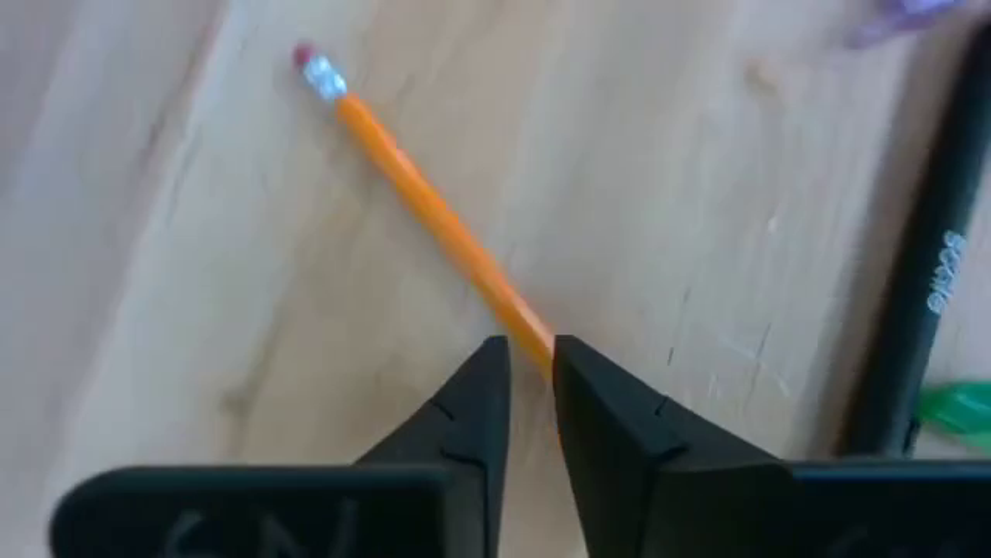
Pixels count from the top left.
Query: What does the arm have to do, in the gripper's frame, to bring its fingertips to the orange pencil at <418, 196>? Report lengths in inches.
Result: Left: 1.1 inches, then up: 1.2 inches, then forward: 1.0 inches.
Query: What does the arm have to do, in the gripper's frame, to bring its fingertips to the dark pen at <926, 295>? Report lengths in inches.
Result: Right: 3.3 inches, then up: 0.6 inches, then forward: 0.2 inches.
